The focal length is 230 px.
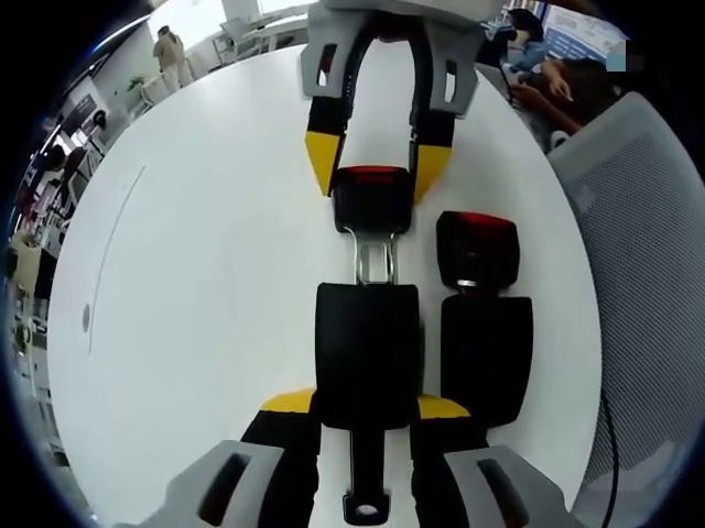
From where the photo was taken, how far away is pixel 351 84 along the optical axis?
3.97 inches

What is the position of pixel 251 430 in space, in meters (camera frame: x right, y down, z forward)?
(-0.040, 0.055, 0.065)

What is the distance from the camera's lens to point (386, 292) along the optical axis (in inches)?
4.43

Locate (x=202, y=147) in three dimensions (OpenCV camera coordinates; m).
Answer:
(-0.192, -0.159, 0.200)

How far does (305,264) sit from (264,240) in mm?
38

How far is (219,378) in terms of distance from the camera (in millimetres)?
129

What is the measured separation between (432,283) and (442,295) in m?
0.010

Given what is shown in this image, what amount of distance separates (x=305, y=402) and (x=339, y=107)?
6.08 inches

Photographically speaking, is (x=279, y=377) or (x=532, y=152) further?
(x=532, y=152)

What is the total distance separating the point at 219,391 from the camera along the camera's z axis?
12.6cm

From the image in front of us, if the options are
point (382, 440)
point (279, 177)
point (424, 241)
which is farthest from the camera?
point (279, 177)

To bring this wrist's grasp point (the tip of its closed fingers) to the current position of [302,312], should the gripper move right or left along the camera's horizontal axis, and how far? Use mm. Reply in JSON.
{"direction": "left", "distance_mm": 40}

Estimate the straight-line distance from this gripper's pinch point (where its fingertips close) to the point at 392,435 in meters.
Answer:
0.039

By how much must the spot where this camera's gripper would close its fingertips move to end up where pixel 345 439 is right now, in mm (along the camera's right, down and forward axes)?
(-13, 39, 3)

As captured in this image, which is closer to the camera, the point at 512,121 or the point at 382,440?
the point at 382,440

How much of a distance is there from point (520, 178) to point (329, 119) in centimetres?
18.4

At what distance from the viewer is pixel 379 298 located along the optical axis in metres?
0.112

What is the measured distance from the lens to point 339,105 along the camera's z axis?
107mm

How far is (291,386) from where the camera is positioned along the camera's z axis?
12.8 centimetres

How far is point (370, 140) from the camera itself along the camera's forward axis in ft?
0.606

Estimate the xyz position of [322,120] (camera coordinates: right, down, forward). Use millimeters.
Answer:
(-23, -94, 114)

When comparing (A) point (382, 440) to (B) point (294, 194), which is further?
(B) point (294, 194)

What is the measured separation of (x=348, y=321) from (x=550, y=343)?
154 mm

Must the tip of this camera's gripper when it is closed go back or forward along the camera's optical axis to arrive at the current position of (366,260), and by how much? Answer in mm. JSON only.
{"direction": "forward", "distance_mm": 34}

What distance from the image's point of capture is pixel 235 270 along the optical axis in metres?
0.151

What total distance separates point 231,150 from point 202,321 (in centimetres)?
17.7

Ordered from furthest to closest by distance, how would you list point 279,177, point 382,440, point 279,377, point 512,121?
point 512,121 → point 279,177 → point 279,377 → point 382,440
